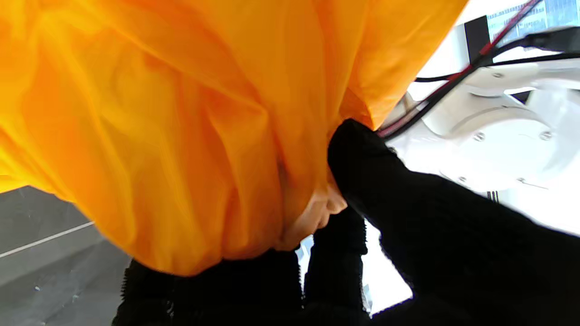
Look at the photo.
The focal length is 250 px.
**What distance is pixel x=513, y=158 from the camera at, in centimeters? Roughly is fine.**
The camera is 20 centimeters from pixel x=513, y=158.

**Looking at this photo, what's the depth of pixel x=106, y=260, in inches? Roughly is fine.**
Its depth is about 19 inches.

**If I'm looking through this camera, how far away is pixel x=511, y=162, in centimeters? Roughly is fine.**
About 21 centimeters from the camera.

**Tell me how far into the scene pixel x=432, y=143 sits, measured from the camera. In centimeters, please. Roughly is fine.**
Approximately 22 centimeters.

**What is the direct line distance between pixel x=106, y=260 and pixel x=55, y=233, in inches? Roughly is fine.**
I get 4 inches.

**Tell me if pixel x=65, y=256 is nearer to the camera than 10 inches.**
no

